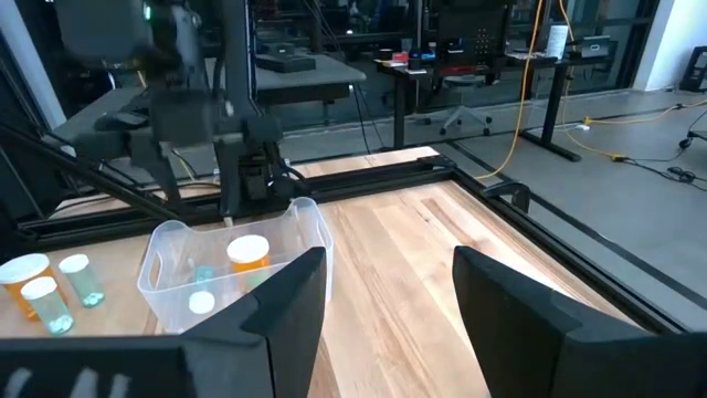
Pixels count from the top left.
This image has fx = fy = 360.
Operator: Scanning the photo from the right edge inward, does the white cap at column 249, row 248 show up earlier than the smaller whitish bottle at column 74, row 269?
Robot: yes
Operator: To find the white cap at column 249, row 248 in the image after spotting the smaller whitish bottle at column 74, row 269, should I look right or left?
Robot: right
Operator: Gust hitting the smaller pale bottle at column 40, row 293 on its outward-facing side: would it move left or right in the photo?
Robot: right
